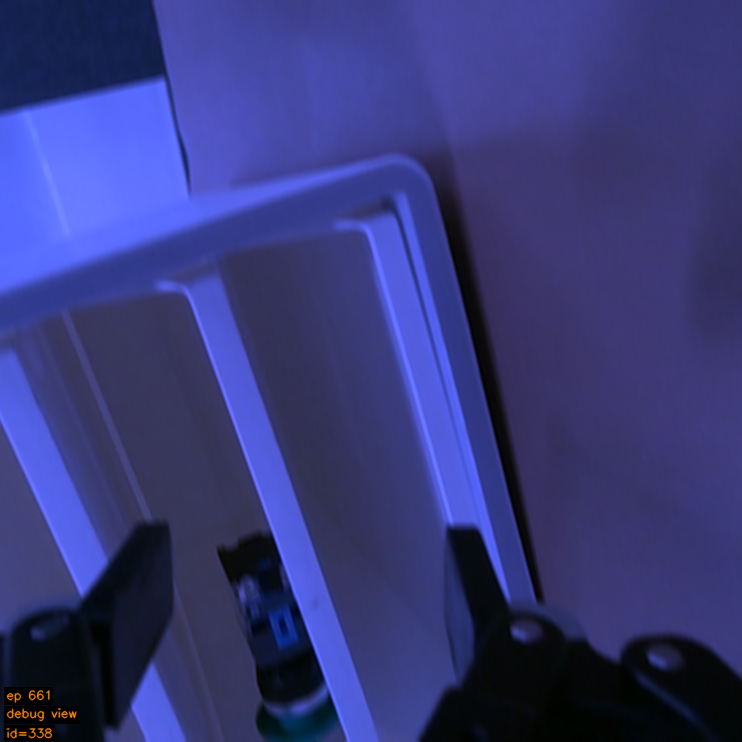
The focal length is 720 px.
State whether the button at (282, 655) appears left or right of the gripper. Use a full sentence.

In this image, the button at (282, 655) sits on the gripper's left.

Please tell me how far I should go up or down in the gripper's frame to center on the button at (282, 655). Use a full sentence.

From the hand camera's perspective, the button at (282, 655) is offset from the gripper centerline by 8.0 cm down.

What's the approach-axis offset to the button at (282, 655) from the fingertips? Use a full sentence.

In the gripper's forward direction, the gap from the tips to the button at (282, 655) measures 10.5 cm.

